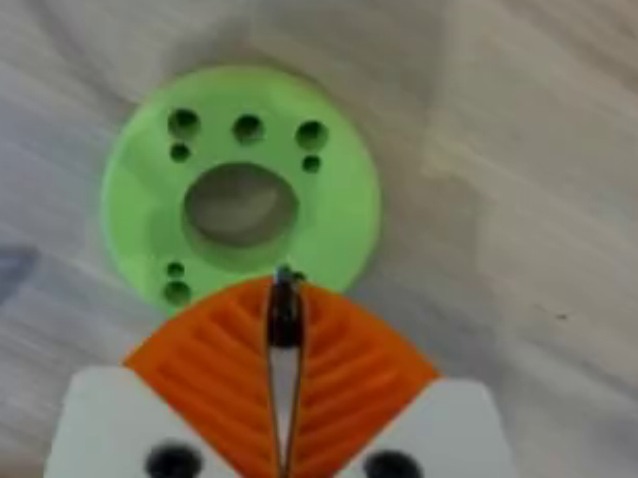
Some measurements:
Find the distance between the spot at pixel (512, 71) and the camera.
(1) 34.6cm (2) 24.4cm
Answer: 2
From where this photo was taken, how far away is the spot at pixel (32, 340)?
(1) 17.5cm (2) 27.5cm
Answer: 2
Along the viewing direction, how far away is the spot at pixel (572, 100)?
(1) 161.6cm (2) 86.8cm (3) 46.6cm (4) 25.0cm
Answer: 4
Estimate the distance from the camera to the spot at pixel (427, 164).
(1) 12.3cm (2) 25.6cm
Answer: 2
